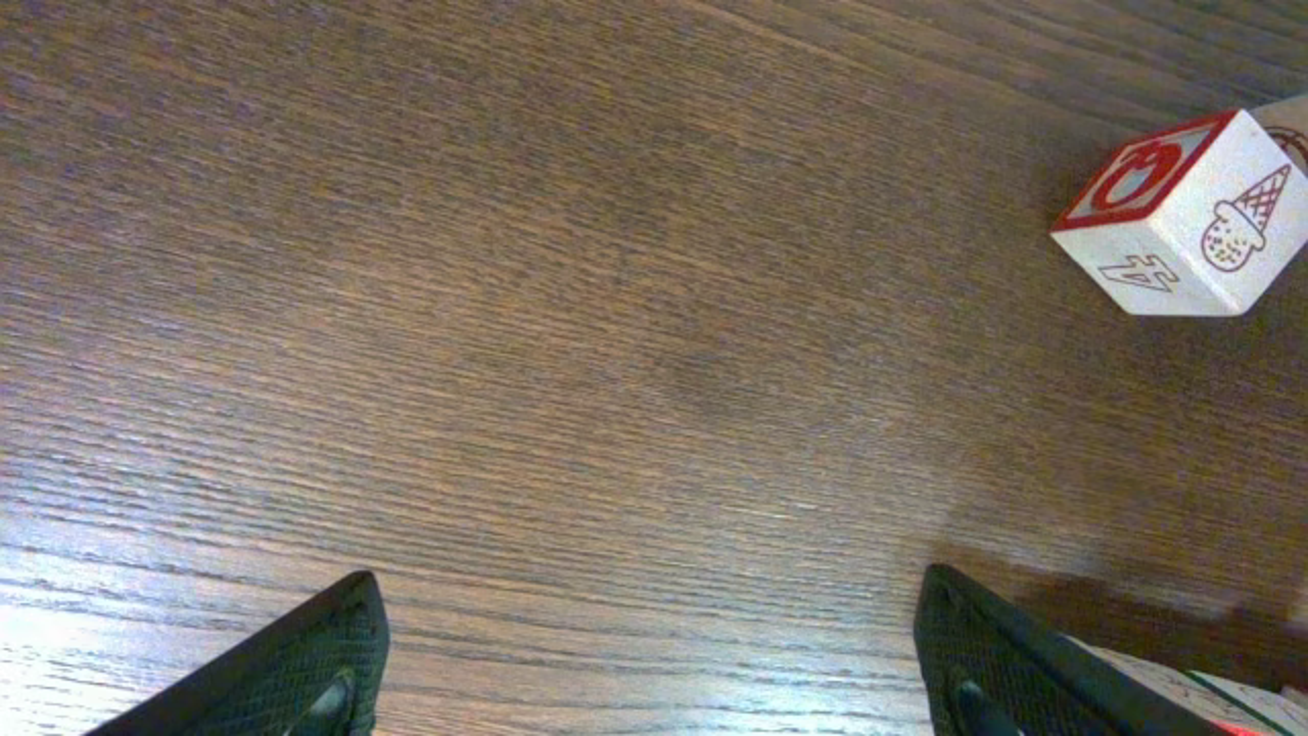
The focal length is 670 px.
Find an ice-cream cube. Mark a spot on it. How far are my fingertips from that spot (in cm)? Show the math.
Where the fingertips would meet: pixel (649, 604), depth: about 9.5 cm
Ice-cream cube: pixel (1188, 215), depth: about 13.2 cm
Ahead = object depth - fingertip depth = 13.2 - 9.5 = 3.7 cm
Right of the fingertips: about 10.8 cm
Down from the fingertips: about -6.5 cm
Total distance = sqrt(ahead^2 + right^2 + down^2) = sqrt(3.7^2 + 10.8^2 + (-6.5)^2) = 13.1 cm
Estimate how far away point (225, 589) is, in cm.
14.5
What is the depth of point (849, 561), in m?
0.163
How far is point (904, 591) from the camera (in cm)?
16.5
